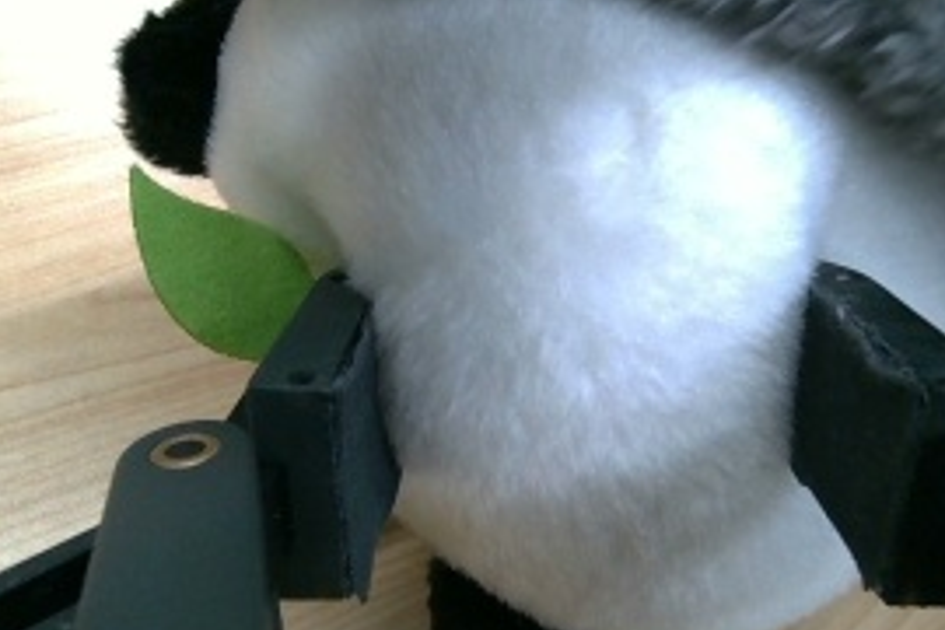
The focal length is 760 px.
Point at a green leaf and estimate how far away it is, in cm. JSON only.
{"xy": [215, 264], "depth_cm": 11.4}
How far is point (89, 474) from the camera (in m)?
0.136
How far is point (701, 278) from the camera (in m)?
0.092
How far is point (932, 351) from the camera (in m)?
0.071
